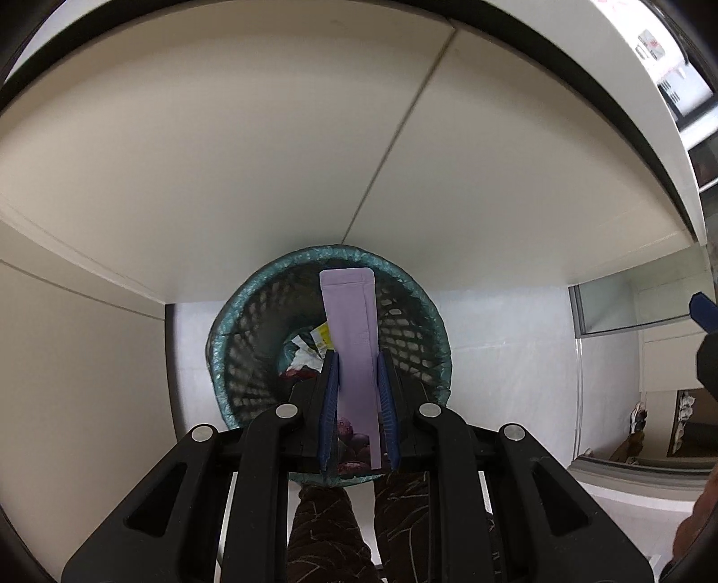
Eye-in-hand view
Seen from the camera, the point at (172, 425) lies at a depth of 577 millimeters.
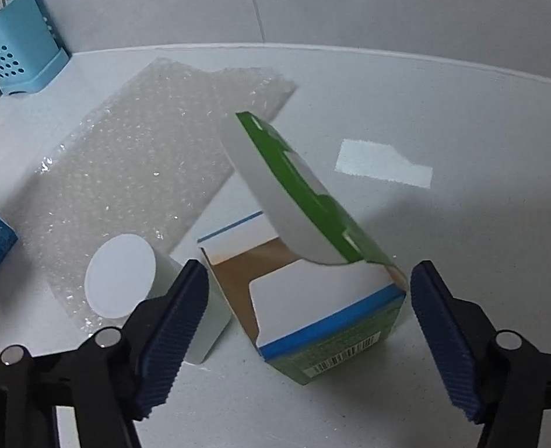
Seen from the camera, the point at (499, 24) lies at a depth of 193 millimeters.
